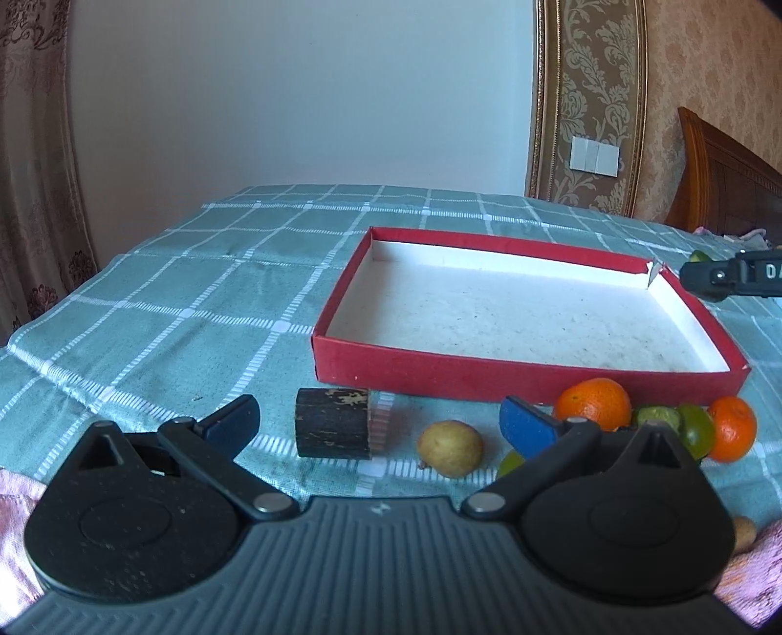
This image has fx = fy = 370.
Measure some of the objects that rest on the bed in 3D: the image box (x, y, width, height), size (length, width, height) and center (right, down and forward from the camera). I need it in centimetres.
- brown potato: [416, 420, 68, 58]; [2.8, 1.8, 2.5]; [2.6, 6.3, 15.6] cm
- black wooden block: [295, 388, 76, 71]; [3.1, 2.4, 3.3]; [-2.6, 5.3, 16.1] cm

